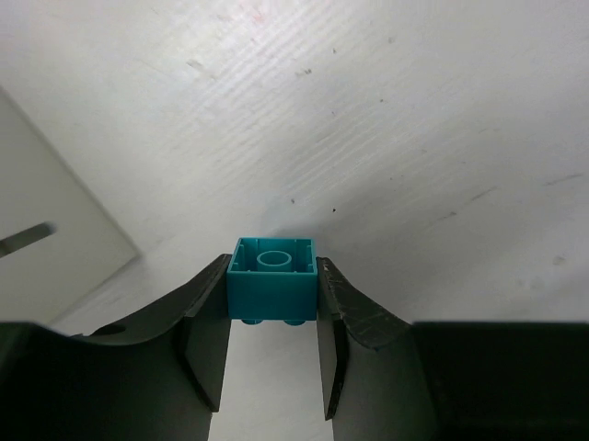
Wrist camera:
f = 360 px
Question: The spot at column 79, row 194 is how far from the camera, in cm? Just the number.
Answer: 18.1

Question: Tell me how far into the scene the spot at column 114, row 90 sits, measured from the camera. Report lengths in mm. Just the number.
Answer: 170

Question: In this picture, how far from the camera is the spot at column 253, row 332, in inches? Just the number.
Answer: 8.0

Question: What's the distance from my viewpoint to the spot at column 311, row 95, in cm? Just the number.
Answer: 16.2

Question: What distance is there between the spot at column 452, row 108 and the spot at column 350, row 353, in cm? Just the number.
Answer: 13.5

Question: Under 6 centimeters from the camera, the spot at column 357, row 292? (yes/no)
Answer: No

